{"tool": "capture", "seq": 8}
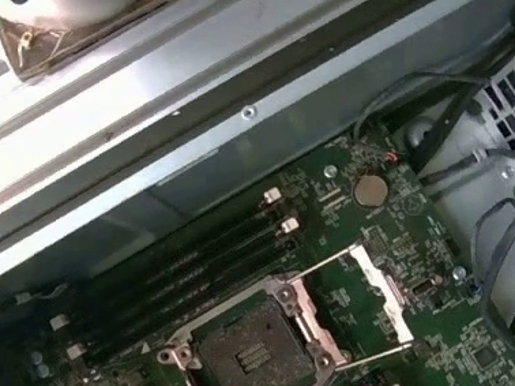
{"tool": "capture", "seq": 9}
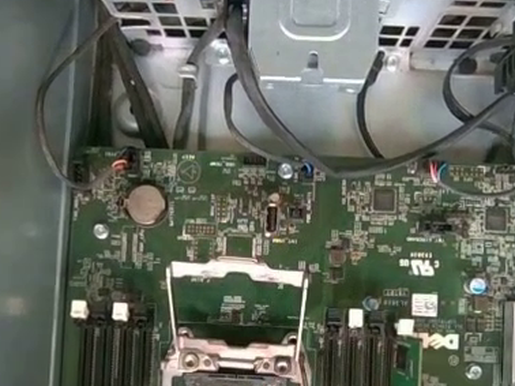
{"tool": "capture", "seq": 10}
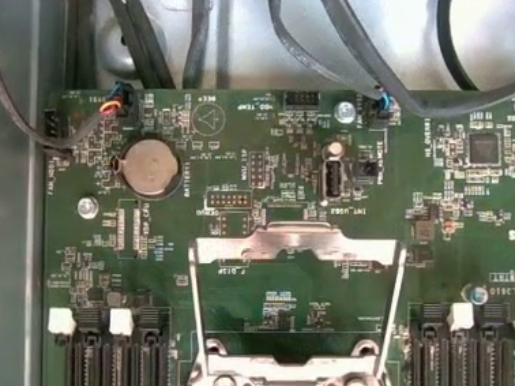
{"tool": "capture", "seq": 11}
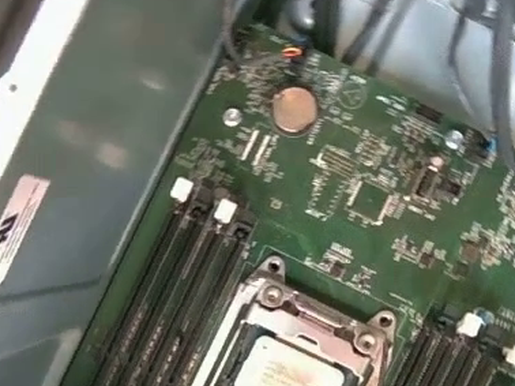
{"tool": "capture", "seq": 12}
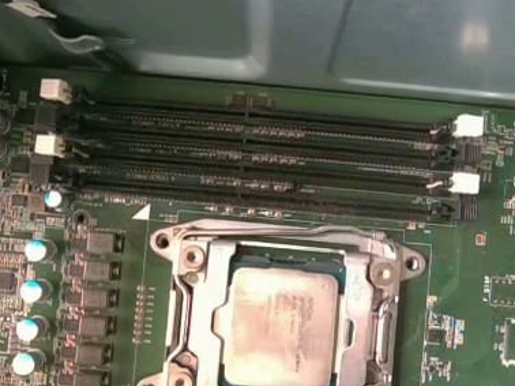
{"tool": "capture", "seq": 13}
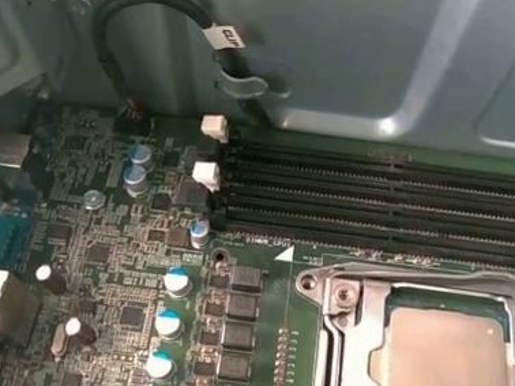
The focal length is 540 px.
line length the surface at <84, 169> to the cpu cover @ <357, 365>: 123 millimeters
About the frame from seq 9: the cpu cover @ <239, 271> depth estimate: 276 millimeters
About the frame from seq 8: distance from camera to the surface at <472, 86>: 342 millimeters
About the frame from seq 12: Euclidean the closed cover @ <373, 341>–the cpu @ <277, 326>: 36 millimeters
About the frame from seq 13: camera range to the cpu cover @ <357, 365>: 169 millimeters
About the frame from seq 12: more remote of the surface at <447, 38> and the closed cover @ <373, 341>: the closed cover @ <373, 341>
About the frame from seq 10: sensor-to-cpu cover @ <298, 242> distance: 192 millimeters
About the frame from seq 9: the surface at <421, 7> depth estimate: 256 millimeters
